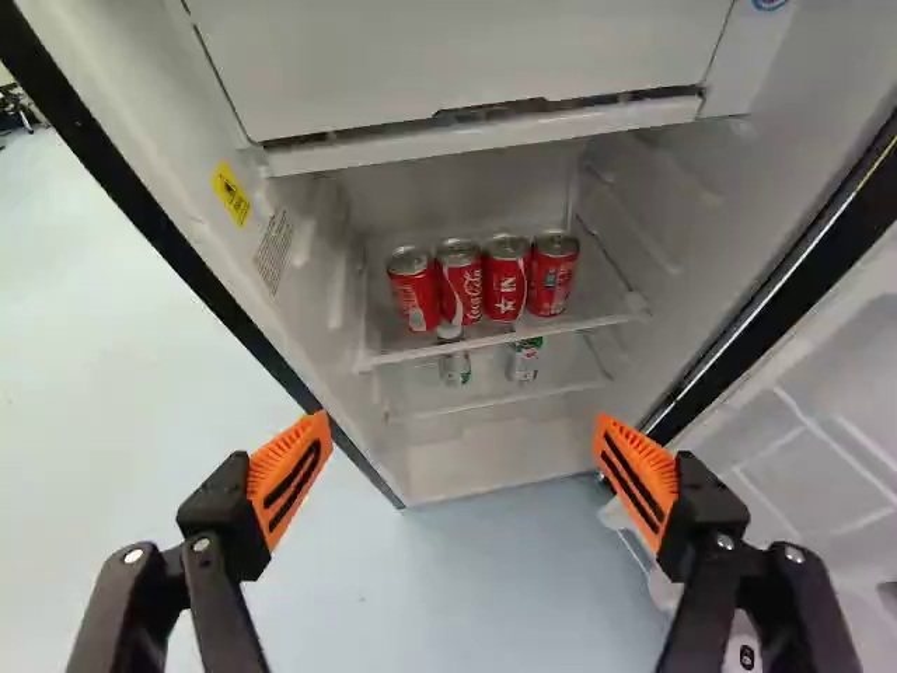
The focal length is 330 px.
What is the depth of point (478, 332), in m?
0.478
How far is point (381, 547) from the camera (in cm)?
64.0
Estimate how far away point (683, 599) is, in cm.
9.0
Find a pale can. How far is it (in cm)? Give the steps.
Location: (409, 267)
Opposite edges: (405, 245), (426, 331)
Apparent span = √((426 − 405)² + (331 − 245)²) = 89 px
Real span ≈ 11.0 cm
Depth = focal length × real span / apparent span = 330 × 11.0 / 89 = 40.8 cm
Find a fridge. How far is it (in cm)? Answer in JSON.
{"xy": [282, 140], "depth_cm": 24.0}
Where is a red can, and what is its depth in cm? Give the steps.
Location: (555, 248)
Opposite edges: (548, 315), (557, 232)
Apparent span = √((557 − 548)² + (315 − 232)²) = 83 px
Real span ≈ 10.5 cm
Depth = focal length × real span / apparent span = 330 × 10.5 / 83 = 41.7 cm
